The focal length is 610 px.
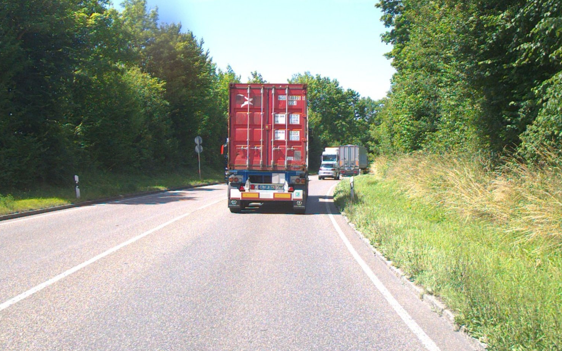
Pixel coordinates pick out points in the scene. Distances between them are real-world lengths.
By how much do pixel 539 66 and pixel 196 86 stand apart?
127 ft

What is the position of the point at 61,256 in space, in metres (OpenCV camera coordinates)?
(-3.35, 1.17, 9.33)

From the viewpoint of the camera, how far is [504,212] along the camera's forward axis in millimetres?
12515

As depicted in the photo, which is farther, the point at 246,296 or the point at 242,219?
the point at 242,219

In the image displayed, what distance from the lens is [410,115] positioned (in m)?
29.4

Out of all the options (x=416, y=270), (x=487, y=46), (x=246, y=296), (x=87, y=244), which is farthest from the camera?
(x=487, y=46)

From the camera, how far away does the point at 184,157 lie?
5273cm

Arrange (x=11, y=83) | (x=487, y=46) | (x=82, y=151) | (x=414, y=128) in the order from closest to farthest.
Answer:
(x=487, y=46) < (x=11, y=83) < (x=414, y=128) < (x=82, y=151)

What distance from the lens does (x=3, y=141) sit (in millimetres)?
24371

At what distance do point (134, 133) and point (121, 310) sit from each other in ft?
118

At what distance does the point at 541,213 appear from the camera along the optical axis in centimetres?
949

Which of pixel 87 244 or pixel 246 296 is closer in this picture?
pixel 246 296

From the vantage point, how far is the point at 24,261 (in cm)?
876

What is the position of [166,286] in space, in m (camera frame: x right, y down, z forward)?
(-1.34, 1.24, 7.20)

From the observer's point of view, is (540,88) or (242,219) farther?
(242,219)

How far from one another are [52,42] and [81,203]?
10.2m

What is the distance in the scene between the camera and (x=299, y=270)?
8.35 meters

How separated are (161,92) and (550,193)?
37371 mm

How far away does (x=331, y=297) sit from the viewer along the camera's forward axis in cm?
674

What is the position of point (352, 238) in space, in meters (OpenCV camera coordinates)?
(1.36, 1.15, 11.66)

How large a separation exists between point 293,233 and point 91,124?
25.4m

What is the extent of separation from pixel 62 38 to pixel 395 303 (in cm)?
2465

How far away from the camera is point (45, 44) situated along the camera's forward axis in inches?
1078
